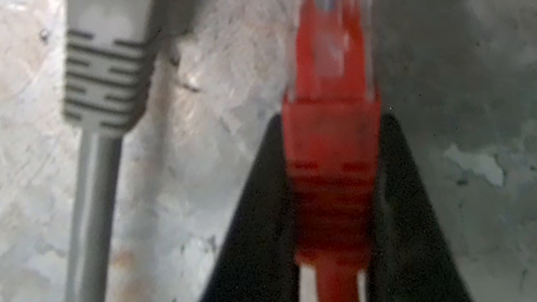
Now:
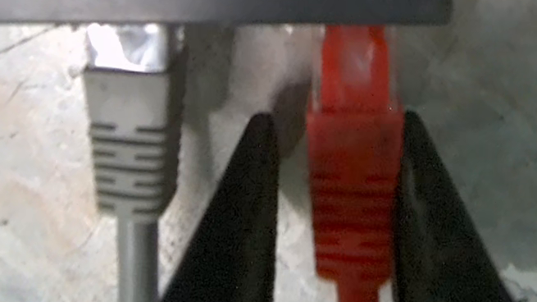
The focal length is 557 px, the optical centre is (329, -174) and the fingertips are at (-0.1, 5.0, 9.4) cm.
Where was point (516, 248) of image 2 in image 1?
[461, 128]
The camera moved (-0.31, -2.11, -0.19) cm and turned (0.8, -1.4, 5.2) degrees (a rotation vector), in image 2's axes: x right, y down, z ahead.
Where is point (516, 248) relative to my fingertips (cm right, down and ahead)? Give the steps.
Match in image 1: (461, 128)
Lens distortion: small
Without the rotation = (461, 128) rotated by (-0.8, 1.4, -5.2) degrees = (504, 126)
Parallax in y = 126 − 248 = -122 px
Pixels from centre = 126 − (-174) = 300 px
Depth = (focal length × move down − pixels from centre × move ahead) / parallax = (557 × (-2.11) − 300 × (-0.19)) / (-122) = (-1175.27 − (-57)) / (-122) = -1118.27 / (-122) = 9.2 cm
Right of the camera ≈ 3.1 cm
Down from the camera ≈ 6.5 cm
Offset = (right, down, depth) − fingertips = (3.1, 6.5, 9.2) − (-0.1, 5.0, 9.4) = (3.2, 1.5, -0.2) cm
Would closing now pinch that exact spot? maybe
